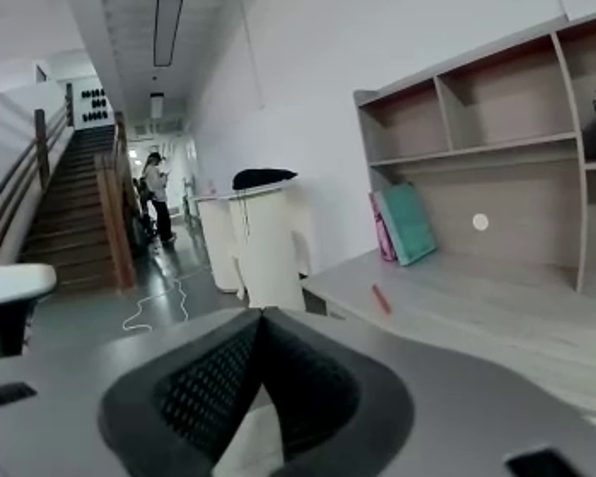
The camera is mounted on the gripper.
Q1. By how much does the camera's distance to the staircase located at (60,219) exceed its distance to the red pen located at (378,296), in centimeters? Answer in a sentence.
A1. The offset in depth of the staircase located at (60,219) relative to the red pen located at (378,296) is 181 cm.

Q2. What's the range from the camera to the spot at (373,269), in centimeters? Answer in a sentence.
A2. From the look of it, the spot at (373,269) is 86 cm from the camera.

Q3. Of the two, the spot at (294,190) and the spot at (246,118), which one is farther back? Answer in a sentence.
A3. Of the two, the spot at (294,190) and the spot at (246,118), the farther is the spot at (246,118).

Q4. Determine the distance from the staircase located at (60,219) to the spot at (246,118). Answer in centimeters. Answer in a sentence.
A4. The spot at (246,118) lies at a distance from the staircase located at (60,219) of about 278 cm.

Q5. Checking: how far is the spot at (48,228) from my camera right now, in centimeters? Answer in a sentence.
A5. In camera coordinates, the spot at (48,228) has a depth of 235 cm.

